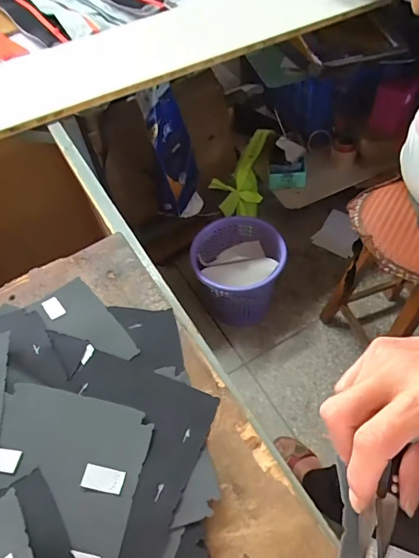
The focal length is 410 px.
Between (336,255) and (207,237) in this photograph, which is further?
(336,255)

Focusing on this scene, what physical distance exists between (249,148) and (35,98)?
0.81 m

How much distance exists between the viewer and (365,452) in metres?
0.20

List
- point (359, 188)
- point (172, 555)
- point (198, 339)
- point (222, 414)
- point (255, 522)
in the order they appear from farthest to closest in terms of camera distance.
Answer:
point (359, 188), point (198, 339), point (222, 414), point (255, 522), point (172, 555)

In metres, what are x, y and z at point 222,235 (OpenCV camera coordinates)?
(0.045, -0.147, 1.381)

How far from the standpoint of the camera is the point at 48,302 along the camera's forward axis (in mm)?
566

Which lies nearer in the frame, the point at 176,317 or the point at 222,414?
the point at 222,414

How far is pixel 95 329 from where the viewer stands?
52.7 centimetres

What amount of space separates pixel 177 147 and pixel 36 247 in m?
0.57

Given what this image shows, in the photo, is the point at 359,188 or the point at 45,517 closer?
the point at 45,517

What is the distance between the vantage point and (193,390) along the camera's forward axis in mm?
473

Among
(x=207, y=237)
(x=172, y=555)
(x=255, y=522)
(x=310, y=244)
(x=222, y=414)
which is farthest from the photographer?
(x=310, y=244)

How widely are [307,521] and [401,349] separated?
0.826ft

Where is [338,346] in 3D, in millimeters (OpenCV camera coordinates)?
(427, 223, 1357)

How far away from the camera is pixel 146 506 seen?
0.37 metres

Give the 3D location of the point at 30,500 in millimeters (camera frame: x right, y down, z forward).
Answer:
(-164, 202, 375)

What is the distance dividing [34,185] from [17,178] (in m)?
0.04

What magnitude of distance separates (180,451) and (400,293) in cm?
116.2

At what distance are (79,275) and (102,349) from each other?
14.5 cm

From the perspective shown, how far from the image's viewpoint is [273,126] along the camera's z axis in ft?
6.13

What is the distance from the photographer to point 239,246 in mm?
1397

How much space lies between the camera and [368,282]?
1466 mm

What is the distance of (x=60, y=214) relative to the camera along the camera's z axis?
1131 millimetres
